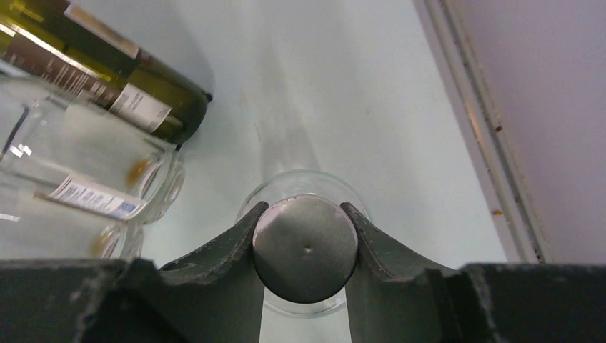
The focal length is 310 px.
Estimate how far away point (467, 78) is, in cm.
43.6
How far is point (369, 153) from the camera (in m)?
0.379
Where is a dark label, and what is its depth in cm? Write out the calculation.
Pixel: (32, 56)
Edge pixels: (56, 85), (70, 58)
Span in the image = √((70 - 56)² + (85 - 58)²) = 30 px
Real span ≈ 2.7 cm
Distance from the camera = focal length × real span / span in the image = 310 × 2.7 / 30 = 27.9 cm
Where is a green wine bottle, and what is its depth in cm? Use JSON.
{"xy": [59, 44], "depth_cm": 26.0}
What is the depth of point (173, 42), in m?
0.412
